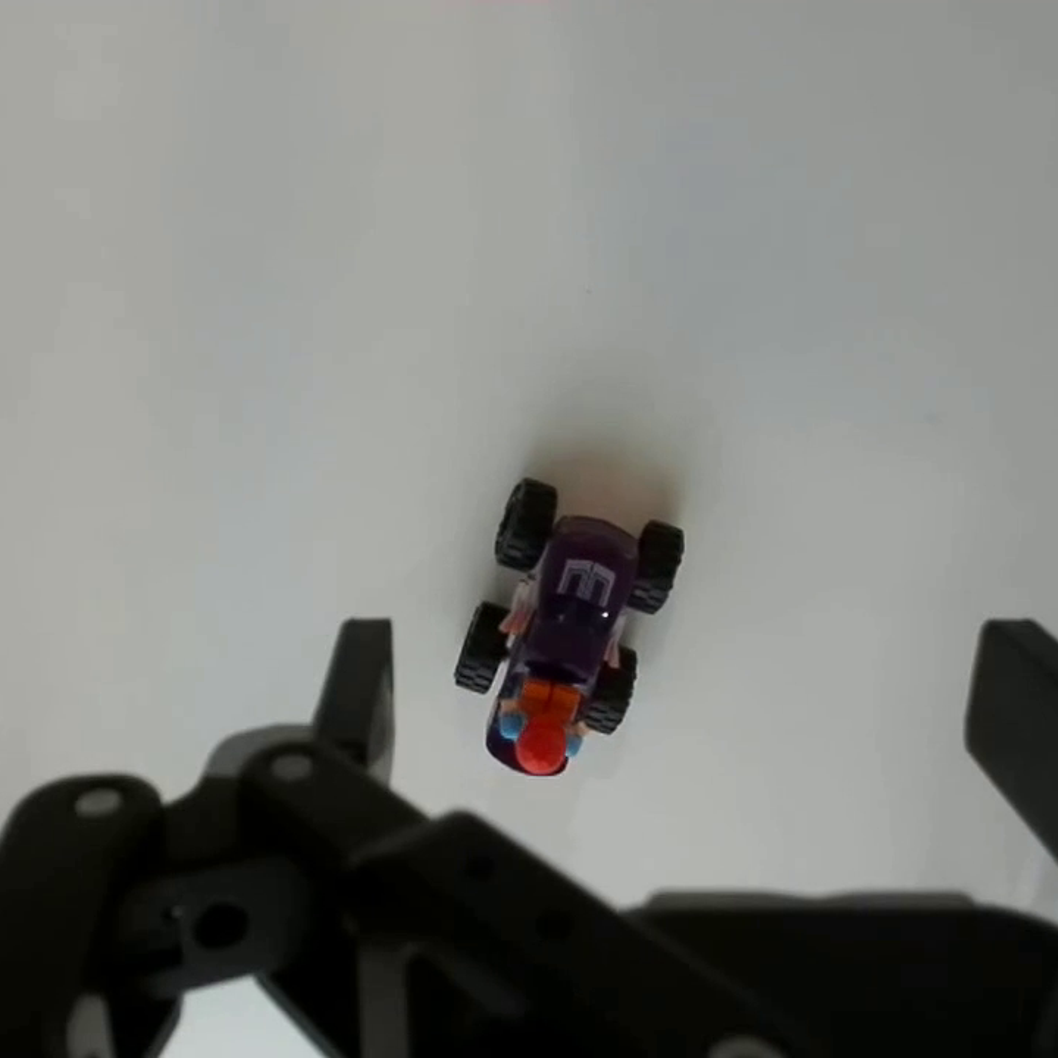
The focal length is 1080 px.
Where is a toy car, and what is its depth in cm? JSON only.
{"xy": [598, 575], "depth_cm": 29.1}
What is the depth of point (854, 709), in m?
0.338
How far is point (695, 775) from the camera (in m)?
0.346
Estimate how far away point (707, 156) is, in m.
0.309
